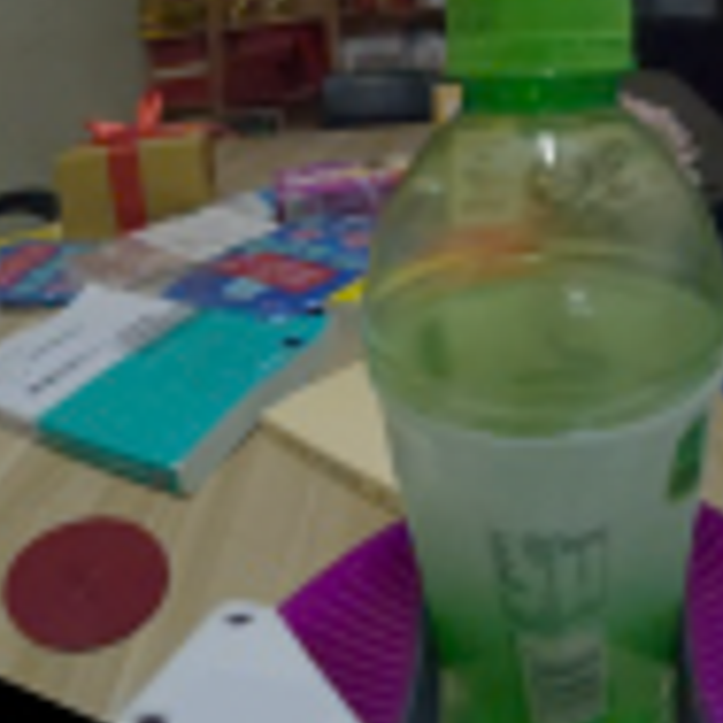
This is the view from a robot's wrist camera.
I'd like to know which is nearer the camera: the spot at x=534, y=280 or the spot at x=303, y=657.
Answer:
The spot at x=534, y=280.
Point to the wooden table.
Answer:
x=42, y=542
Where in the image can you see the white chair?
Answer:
Can't see any white chair.
Where along the depth axis is the spot at x=326, y=511, counting from the camera?
Answer:
Around 12.6 inches.
